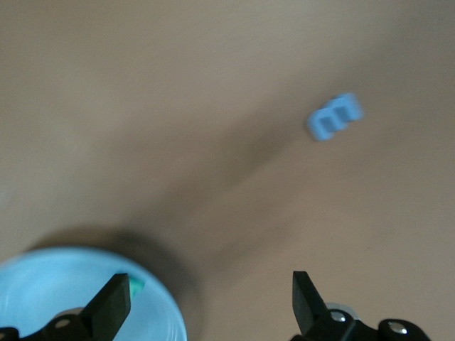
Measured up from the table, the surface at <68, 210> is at zero centimetres.
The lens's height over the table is twenty-two centimetres.
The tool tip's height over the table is eight centimetres.
